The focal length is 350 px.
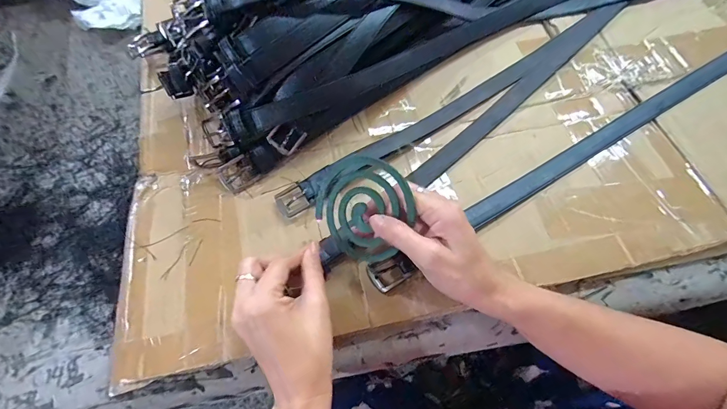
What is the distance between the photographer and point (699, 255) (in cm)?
33.6

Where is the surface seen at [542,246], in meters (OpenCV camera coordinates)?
(0.177, 0.042, 0.349)

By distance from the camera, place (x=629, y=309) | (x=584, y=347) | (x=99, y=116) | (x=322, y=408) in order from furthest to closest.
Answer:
(x=99, y=116)
(x=629, y=309)
(x=584, y=347)
(x=322, y=408)

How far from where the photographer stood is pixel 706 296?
33.3 centimetres

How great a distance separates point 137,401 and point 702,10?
2.643 ft

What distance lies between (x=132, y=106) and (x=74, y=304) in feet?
0.800

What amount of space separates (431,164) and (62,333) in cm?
40.5

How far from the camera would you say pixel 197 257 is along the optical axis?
0.351m

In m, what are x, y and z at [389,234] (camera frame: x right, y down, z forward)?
(0.021, 0.024, 0.283)

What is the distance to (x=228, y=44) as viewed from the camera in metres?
0.345

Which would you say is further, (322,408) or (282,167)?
(282,167)

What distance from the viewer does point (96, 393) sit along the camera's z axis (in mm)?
314

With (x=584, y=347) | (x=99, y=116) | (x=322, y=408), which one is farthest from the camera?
(x=99, y=116)

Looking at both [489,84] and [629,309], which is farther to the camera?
[489,84]

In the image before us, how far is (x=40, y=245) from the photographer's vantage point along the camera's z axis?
1.231ft

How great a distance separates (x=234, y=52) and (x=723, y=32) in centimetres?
61.8

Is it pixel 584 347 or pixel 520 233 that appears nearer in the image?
pixel 584 347

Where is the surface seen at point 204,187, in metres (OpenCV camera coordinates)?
(-0.174, -0.018, 0.387)

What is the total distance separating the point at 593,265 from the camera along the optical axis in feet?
1.114

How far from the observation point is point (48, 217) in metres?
0.388

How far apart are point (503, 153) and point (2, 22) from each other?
69.0 centimetres

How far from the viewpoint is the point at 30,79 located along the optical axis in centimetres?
45.2

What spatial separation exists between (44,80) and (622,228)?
0.696 m
